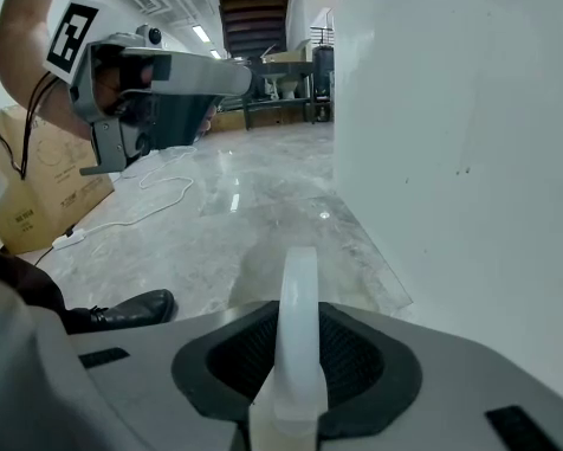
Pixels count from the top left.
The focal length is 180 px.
Prompt: how far is it the marble floor located at x=227, y=214 to the point at x=298, y=75
Response: 8.3 ft

Prompt: how far is it the point at x=254, y=146 to the point at x=260, y=149
Response: 0.6 ft

Prompt: how far is it the point at x=235, y=133 to the point at x=280, y=139
Response: 3.6 ft

Prompt: how far is it the point at x=285, y=184 to the point at x=238, y=133
Response: 6.3 ft

